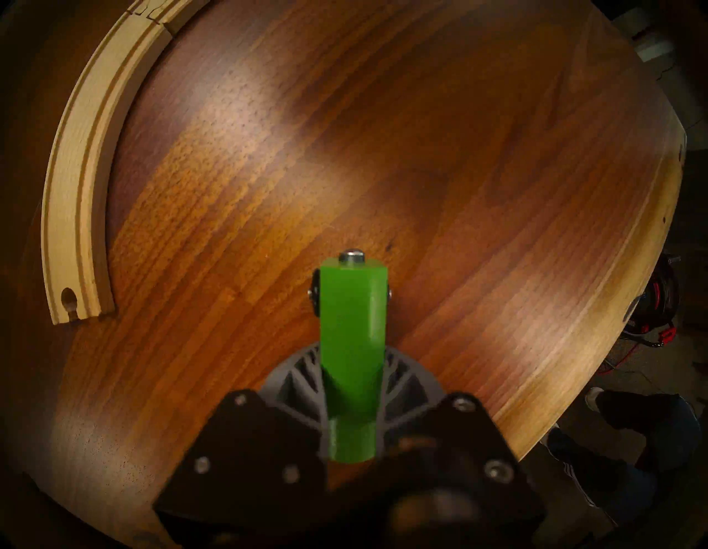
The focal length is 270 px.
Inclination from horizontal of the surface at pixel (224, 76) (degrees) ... 0°
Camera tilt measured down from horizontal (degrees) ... 82°
